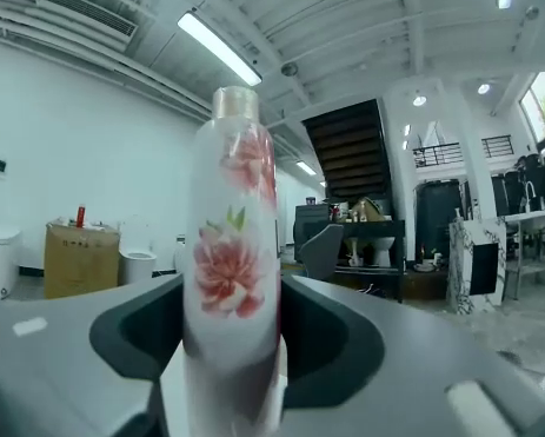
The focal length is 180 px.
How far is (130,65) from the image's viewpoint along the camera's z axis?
1166 mm

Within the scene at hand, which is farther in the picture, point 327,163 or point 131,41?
point 327,163

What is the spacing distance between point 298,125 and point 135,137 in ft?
9.02

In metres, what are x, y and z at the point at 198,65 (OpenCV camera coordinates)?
(-0.942, -2.094, 1.736)

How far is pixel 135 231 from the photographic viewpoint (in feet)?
5.46

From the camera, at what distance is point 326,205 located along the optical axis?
8.355ft

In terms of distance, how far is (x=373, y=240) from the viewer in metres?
2.21

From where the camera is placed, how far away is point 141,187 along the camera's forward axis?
6.258ft

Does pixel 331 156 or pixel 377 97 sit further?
pixel 331 156

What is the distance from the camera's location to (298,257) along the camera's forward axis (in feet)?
8.66

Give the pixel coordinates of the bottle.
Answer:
[236,283]

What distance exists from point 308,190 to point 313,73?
4.51 metres

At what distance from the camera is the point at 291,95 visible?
2.55m

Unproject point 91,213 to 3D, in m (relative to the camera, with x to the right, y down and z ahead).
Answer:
(-2.042, 0.024, 1.391)

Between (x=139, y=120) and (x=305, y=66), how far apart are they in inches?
97.23

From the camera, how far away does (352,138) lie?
3.08 meters

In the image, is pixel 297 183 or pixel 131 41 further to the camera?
pixel 297 183

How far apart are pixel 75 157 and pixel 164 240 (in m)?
1.59
